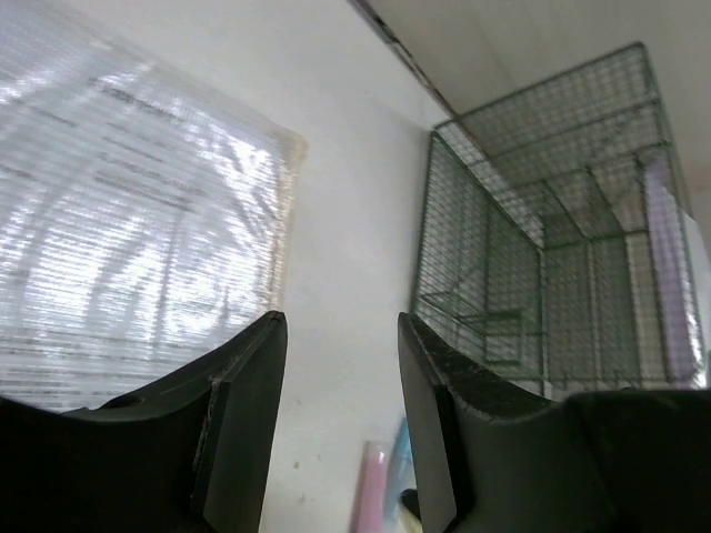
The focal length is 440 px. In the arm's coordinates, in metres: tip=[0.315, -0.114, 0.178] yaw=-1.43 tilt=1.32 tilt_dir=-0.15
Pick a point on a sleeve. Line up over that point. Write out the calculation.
Sleeve: pixel (133, 233)
Going straight down, the gripper lands at: (136, 357)
Gap right in the picture ≈ -0.014 m
Gap up in the picture ≈ 0.076 m
Picture right, in the arm's axes = (cos(yaw), sin(yaw)) = (cos(-1.43), sin(-1.43)) = (0.140, -0.990)
Picture up, in the arm's axes = (-sin(yaw), cos(yaw)) = (0.990, 0.140)
Move = gap right × picture right + gap up × picture up = -0.014 × (0.140, -0.990) + 0.076 × (0.990, 0.140) = (0.073, 0.025) m
Target = tip + move = (0.315, -0.114) + (0.073, 0.025) = (0.388, -0.089) m
Length of the move = √(0.073² + 0.025²) = 0.077 m
Already lined up (within 0.02 m)? 0.077 ≥ 0.02, so no
